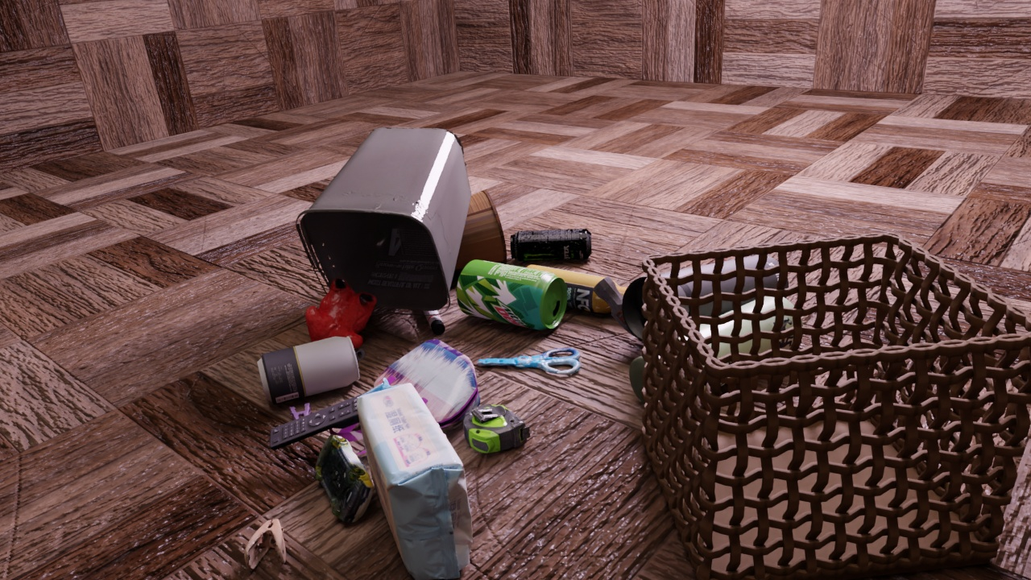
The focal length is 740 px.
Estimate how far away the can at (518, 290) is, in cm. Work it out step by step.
Edge pixels: (457, 283), (566, 306)
Physical span parallel to the image plane ≈ 16.1 cm
Span in the image = √((566 - 457)² + (306 - 283)²) = 111 px
Depth = focal length × physical span / span in the image = 740 × 16.1 / 111 = 107.3 cm
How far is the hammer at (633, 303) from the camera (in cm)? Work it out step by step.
Edge pixels: (608, 305), (731, 303)
Physical span parallel to the image plane ≈ 17.5 cm
Span in the image = √((731 - 608)² + (305 - 303)²) = 123 px
Depth = focal length × physical span / span in the image = 740 × 17.5 / 123 = 105.3 cm
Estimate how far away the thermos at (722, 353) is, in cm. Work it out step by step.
Edge pixels: (628, 375), (792, 307)
Physical span parallel to the image plane ≈ 21.0 cm
Span in the image = √((792 - 628)² + (375 - 307)²) = 178 px
Depth = focal length × physical span / span in the image = 740 × 21.0 / 178 = 87.3 cm
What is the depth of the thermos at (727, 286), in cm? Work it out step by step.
Edge pixels: (622, 311), (777, 264)
Physical span parallel to the image plane ≈ 21.0 cm
Span in the image = √((777 - 622)² + (311 - 264)²) = 162 px
Depth = focal length × physical span / span in the image = 740 × 21.0 / 162 = 95.9 cm
